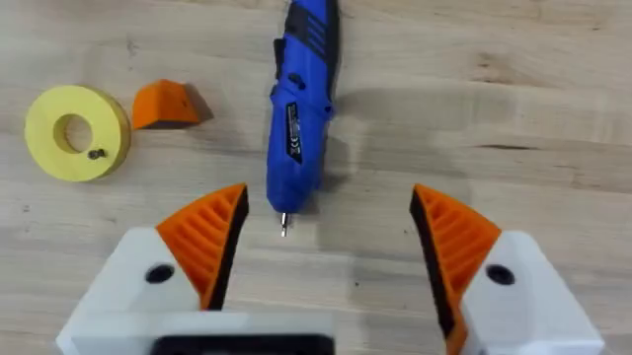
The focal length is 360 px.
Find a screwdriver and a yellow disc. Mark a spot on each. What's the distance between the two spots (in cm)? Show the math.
Screwdriver: pixel (308, 45), depth ≈ 30.2 cm
Yellow disc: pixel (66, 100), depth ≈ 33.0 cm
Offset across the image ≈ 22.6 cm
Depth offset = 33.0 - 30.2 = 2.8 cm
Total distance = √(offset across the image² + depth offset²) = √(22.6² + 2.8²) = 22.8 cm
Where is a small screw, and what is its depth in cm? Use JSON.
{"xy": [95, 153], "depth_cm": 32.5}
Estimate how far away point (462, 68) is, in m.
0.34
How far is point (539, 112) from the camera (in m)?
0.34
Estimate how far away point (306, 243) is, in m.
0.36
